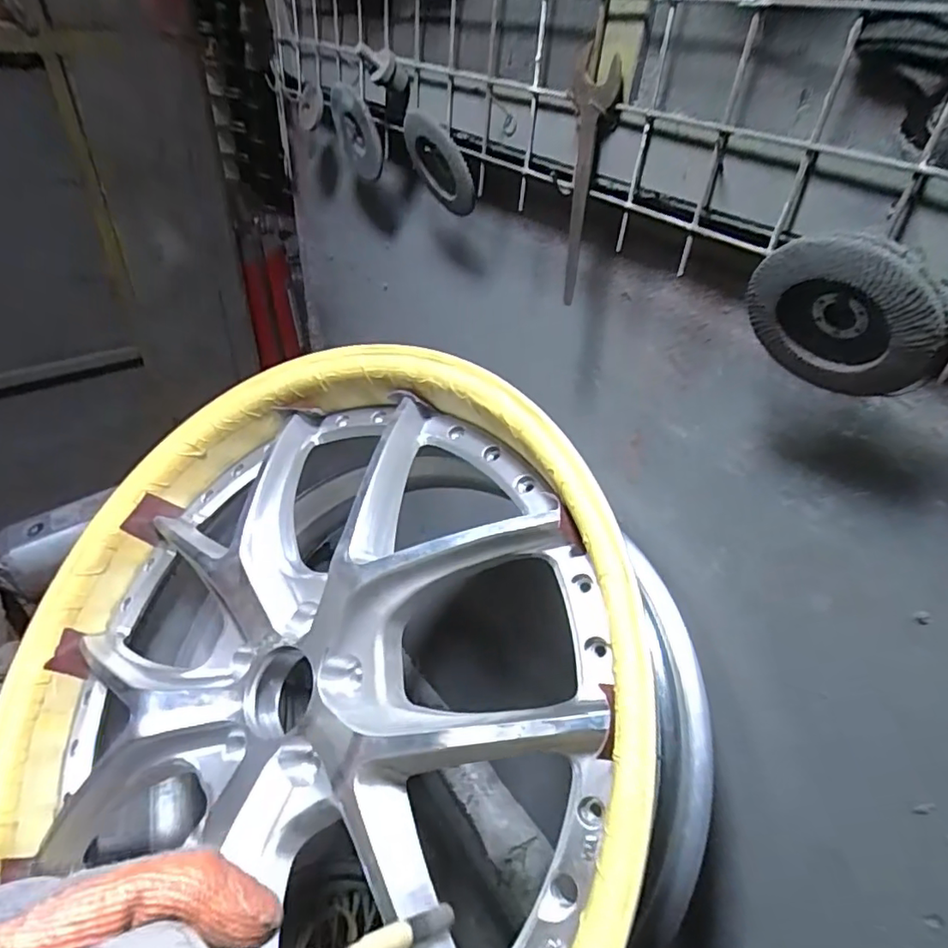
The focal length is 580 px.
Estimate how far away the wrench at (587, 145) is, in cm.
44.7
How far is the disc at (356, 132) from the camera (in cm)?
69.8
